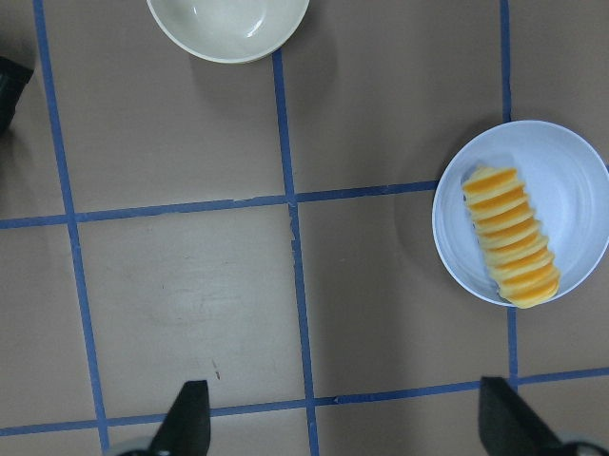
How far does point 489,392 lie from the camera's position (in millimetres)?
136

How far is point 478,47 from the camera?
473 mm

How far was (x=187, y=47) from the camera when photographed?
413 millimetres

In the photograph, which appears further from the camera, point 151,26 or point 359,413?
point 359,413

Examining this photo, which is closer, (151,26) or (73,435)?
(151,26)

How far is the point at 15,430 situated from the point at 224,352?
0.850 ft

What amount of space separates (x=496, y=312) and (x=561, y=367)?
108 mm

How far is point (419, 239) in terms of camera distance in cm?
49.7

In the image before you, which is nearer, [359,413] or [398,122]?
[398,122]

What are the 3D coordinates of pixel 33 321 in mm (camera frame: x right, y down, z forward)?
(-306, 103, 492)

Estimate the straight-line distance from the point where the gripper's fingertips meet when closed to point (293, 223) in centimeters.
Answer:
33.6

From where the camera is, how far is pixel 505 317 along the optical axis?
0.512m

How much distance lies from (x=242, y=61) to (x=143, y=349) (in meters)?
0.331

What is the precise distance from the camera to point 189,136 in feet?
1.553

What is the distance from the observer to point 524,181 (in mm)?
490

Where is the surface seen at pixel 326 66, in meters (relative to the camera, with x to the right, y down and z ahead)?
(0.021, -0.173, 0.469)

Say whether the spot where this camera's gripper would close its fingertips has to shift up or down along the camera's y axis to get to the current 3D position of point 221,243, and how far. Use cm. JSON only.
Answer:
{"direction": "up", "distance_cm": 4.2}

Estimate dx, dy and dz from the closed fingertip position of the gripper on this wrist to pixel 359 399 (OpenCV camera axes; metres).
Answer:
(0.049, 0.142, 0.357)

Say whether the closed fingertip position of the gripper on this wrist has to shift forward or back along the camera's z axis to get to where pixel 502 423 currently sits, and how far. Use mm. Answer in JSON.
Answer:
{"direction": "back", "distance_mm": 33}

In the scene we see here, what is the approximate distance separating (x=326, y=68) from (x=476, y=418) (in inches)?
17.32

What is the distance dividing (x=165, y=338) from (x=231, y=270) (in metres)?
0.110

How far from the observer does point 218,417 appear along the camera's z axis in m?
0.514

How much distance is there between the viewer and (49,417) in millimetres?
506

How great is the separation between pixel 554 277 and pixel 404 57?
281 mm

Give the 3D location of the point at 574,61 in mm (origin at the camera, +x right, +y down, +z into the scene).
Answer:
(291, -184, 478)
